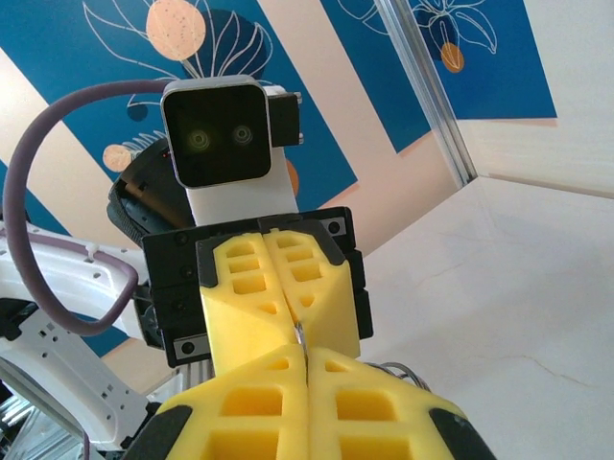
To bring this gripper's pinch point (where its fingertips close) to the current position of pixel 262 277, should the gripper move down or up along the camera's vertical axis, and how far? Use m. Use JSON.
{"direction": "up", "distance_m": 0.018}

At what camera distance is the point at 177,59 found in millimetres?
685

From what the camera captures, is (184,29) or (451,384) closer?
(451,384)

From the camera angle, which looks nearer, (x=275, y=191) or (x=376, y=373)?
(x=376, y=373)

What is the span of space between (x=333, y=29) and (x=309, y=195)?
1.097ft

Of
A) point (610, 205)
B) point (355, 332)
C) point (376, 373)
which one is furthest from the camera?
point (610, 205)

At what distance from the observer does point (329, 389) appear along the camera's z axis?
0.069m

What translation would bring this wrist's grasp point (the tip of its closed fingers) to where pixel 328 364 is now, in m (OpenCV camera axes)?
(0.004, -0.005, -0.013)

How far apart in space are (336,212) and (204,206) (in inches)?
2.56

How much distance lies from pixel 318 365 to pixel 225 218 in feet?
0.362

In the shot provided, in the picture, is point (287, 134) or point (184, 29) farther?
point (184, 29)

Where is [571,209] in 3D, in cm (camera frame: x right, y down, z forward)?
(42.6, -3.3, 59.7)

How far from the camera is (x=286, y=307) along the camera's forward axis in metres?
0.109

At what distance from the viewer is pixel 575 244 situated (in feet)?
1.750

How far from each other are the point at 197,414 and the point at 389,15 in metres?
0.850

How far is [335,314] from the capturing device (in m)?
0.114

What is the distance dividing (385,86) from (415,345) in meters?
0.539

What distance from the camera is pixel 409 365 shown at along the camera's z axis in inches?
20.31

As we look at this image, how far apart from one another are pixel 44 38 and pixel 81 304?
55.2 cm

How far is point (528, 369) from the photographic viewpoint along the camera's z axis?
1.388 ft

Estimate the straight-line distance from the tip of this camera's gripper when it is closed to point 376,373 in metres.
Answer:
0.023

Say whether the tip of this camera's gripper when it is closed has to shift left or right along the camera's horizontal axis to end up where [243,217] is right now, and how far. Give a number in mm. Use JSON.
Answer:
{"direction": "left", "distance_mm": 31}

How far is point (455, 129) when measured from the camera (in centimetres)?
83.9

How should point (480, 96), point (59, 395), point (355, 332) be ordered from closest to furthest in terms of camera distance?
point (355, 332)
point (59, 395)
point (480, 96)

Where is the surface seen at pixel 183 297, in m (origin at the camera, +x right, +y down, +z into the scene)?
(-0.054, 0.030, 0.169)

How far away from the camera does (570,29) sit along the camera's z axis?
0.493 m

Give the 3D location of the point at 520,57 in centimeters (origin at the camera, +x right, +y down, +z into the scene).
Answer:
(33.8, -27.0, 58.6)
